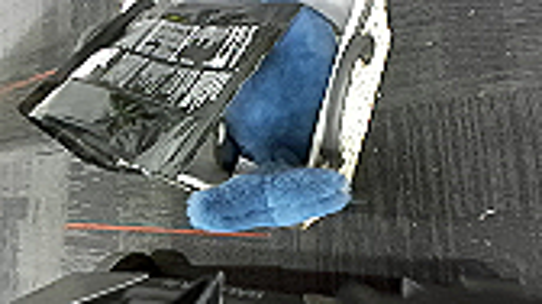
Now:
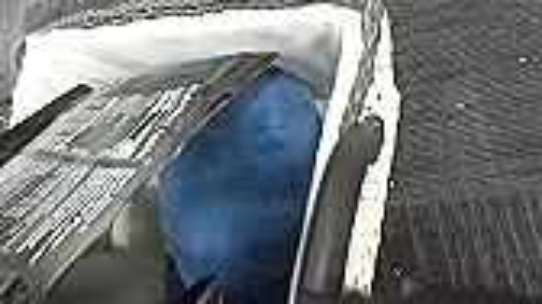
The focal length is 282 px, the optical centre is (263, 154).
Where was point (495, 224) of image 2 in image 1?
[438, 117]
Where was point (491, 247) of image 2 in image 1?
[434, 131]
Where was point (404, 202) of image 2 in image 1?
[386, 106]
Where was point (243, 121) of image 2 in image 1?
[293, 40]
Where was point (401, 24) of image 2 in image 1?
out of view
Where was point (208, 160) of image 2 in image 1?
[269, 63]
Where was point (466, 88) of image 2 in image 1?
[434, 32]
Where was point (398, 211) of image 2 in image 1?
[381, 112]
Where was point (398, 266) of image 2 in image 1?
[377, 146]
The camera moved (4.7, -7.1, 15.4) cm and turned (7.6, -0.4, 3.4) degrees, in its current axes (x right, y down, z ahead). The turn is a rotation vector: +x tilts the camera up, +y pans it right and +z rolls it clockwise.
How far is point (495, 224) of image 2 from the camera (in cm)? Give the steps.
In image 1: (438, 117)
Lens distortion: small
With the camera's turn undone = (438, 117) rotated by (-7.6, 0.4, -3.4) degrees = (437, 144)
Shift in y = 144 − 224 = -80 px
Pixels from centre = 144 − 154 = -10 px
Depth = (focal length × move down − pixels from centre × move ahead) / shift = (282 × (-7.1) − (-10) × 15.4) / (-80) = (-2002.2 − (-154)) / (-80) = -1848.2 / (-80) = 23.1 cm
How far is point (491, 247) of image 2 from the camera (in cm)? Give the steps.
In image 1: (434, 131)
Lens distortion: small
With the camera's turn undone = (434, 131) rotated by (-7.6, 0.4, -3.4) degrees = (435, 158)
Shift in y = 158 − 247 = -89 px
Pixels from centre = 158 − 154 = 4 px
Depth = (focal length × move down − pixels from centre × move ahead) / shift = (282 × (-7.1) − 4 × 15.4) / (-89) = (-2002.2 − 61.6) / (-89) = -2063.8 / (-89) = 23.2 cm
